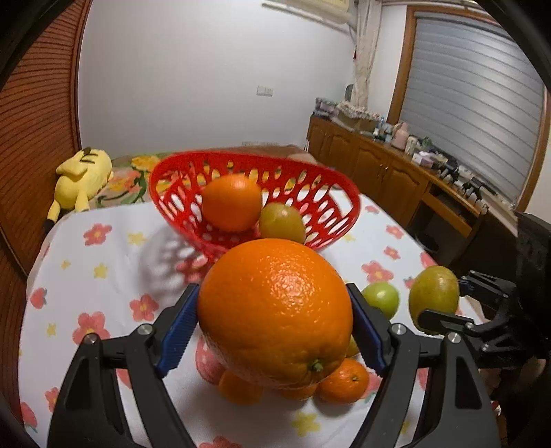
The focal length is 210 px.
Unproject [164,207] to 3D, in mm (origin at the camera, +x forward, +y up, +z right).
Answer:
(217, 24, -122)

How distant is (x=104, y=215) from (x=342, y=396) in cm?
41.8

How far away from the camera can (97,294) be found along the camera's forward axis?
177mm

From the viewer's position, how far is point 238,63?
1522 millimetres

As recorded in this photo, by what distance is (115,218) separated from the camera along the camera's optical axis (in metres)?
0.284

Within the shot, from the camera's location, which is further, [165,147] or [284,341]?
[165,147]

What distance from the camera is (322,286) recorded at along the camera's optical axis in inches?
3.25

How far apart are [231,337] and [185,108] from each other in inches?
82.96

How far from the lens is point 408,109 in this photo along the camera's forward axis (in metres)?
1.449

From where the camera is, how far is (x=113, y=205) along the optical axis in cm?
69.5

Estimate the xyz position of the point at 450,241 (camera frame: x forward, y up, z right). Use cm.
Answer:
(122.2, -10.2, 139.7)

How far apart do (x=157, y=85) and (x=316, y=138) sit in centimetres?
172.1

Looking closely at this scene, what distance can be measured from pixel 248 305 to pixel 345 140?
198.3 centimetres

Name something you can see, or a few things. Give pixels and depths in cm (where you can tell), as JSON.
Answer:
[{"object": "yellow-green fruit", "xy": [281, 222], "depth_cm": 25.9}, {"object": "flowered tablecloth", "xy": [103, 276], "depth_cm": 19.9}, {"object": "wooden sideboard", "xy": [379, 176], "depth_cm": 147.1}, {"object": "green fruit", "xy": [381, 298], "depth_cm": 19.6}, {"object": "yellow plush toy", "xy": [83, 177]}, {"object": "red perforated basket", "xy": [172, 207], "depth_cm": 24.4}]

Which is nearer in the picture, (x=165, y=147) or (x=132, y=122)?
(x=132, y=122)

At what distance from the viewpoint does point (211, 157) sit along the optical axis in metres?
0.310

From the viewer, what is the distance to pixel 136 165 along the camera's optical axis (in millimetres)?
1013

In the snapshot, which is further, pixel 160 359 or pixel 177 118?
pixel 177 118
